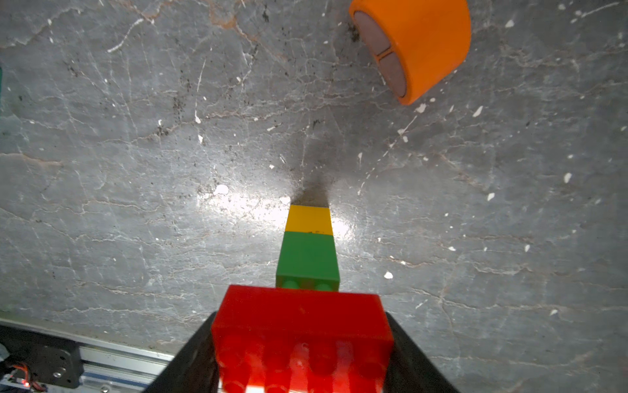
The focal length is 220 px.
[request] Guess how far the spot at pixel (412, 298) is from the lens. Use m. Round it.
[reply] 0.21
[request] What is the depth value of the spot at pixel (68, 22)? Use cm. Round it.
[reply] 14
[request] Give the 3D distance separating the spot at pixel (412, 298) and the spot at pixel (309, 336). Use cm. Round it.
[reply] 17
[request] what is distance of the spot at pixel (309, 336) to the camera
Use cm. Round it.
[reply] 8
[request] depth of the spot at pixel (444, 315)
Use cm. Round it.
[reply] 21
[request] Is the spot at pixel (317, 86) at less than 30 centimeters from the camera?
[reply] yes
